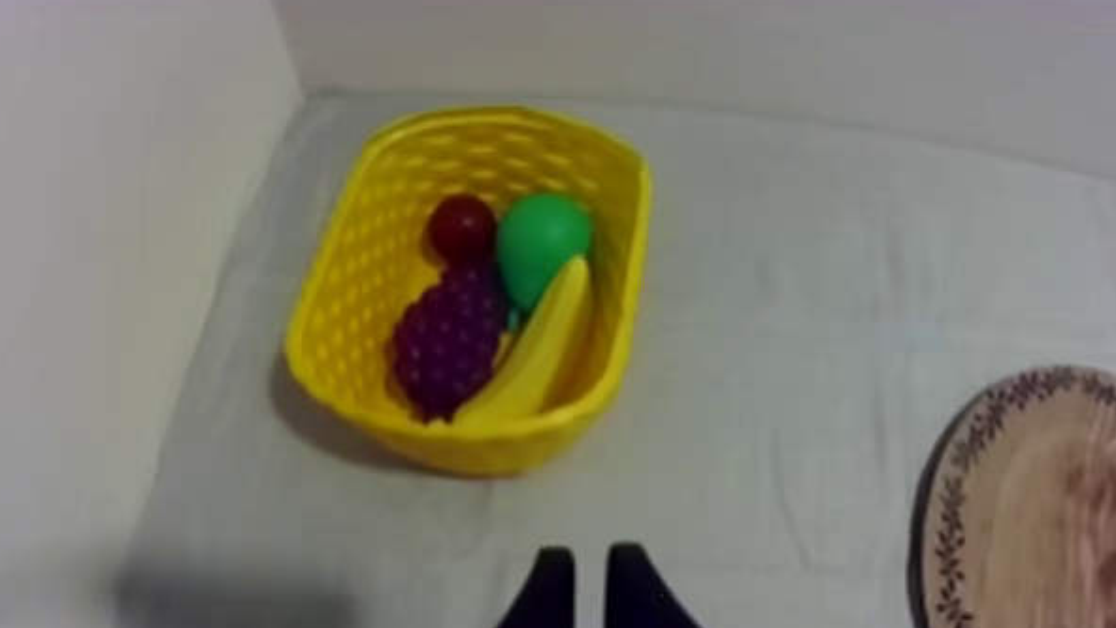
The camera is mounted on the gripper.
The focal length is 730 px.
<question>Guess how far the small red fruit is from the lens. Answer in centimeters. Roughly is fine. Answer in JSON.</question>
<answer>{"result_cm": 48}</answer>
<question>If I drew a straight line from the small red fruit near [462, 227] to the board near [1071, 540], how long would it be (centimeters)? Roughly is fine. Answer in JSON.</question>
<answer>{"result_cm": 48}</answer>
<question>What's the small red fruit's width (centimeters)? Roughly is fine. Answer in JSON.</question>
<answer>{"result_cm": 5}</answer>
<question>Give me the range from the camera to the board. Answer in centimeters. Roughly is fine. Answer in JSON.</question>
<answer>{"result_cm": 41}</answer>
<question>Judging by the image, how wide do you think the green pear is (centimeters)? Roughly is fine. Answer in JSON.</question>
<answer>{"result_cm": 7}</answer>
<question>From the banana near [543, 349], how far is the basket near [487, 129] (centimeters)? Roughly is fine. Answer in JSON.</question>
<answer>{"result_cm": 15}</answer>
